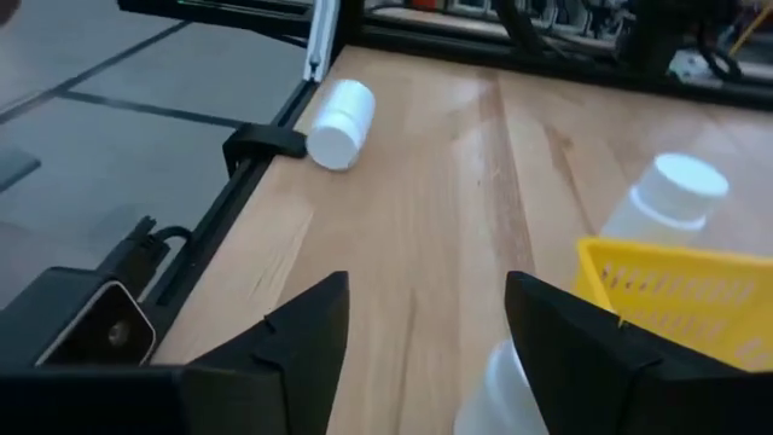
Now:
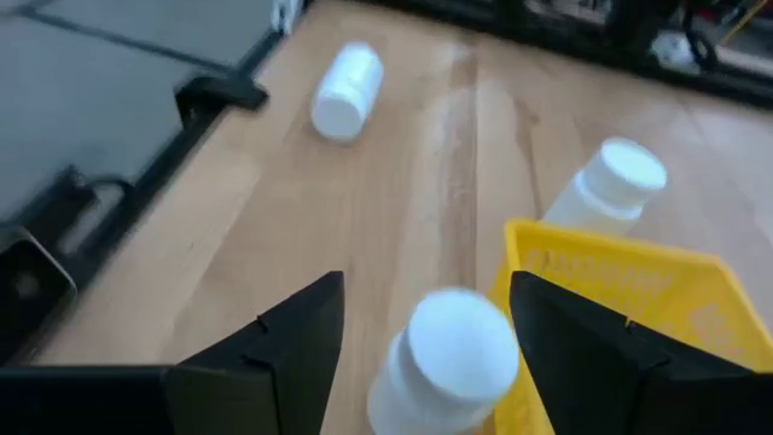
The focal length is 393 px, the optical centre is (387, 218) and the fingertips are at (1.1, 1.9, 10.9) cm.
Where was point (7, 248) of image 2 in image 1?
[100, 294]
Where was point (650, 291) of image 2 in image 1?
[732, 301]
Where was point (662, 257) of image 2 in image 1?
[742, 265]
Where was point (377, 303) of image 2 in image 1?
[447, 329]
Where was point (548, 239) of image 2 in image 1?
[621, 254]
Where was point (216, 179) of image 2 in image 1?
[272, 222]
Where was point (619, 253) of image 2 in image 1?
[690, 263]
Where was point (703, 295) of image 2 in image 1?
out of view
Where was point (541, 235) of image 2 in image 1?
[614, 249]
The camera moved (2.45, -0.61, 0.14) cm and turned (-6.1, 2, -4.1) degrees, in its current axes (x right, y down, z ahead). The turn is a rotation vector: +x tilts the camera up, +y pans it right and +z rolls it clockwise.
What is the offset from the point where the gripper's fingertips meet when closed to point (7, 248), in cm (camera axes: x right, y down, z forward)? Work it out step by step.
Same point in image 1: (100, 294)
Lens distortion: small
With the camera's turn undone = (100, 294) rotated by (6.1, -2, 4.1) degrees = (79, 231)
Parallax in x = 79 − 7 = 72 px
Pixels from centre = 79 − 387 = -308 px
Depth = (focal length × move right − pixels from centre × move ahead) / parallax = (393 × 2.45 − (-308) × 0.14) / 72 = (962.85 − (-43.12)) / 72 = 1005.97 / 72 = 14.0 cm
Right of the camera ≈ -13.7 cm
Down from the camera ≈ 1.1 cm
From the fingertips = (right, down, depth) − fingertips = (-13.7, 1.1, 14.0) − (1.1, 1.9, 10.9) = (-14.8, -0.8, 3.1) cm
Between the fingers? no
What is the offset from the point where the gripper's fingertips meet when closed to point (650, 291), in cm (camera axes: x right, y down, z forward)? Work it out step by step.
Same point in image 1: (732, 301)
Lens distortion: small
With the camera's turn undone = (732, 301) rotated by (6.1, -2, 4.1) degrees = (697, 279)
Parallax in x = 697 − 650 = 47 px
Pixels from centre = 697 − 387 = 310 px
Depth = (focal length × move right − pixels from centre × move ahead) / parallax = (393 × 2.45 − 310 × 0.14) / 47 = (962.85 − 43.4) / 47 = 919.45 / 47 = 19.6 cm
Right of the camera ≈ 13.3 cm
Down from the camera ≈ 3.7 cm
From the fingertips = (right, down, depth) − fingertips = (13.3, 3.7, 19.6) − (1.1, 1.9, 10.9) = (12.2, 1.8, 8.7) cm
Between the fingers? no
